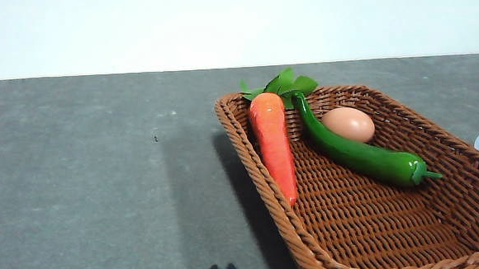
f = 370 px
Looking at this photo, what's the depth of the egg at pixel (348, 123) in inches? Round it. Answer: 16 inches.
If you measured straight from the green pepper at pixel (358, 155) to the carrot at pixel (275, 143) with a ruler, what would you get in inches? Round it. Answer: 3 inches.
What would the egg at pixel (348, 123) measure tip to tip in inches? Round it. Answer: 2 inches.
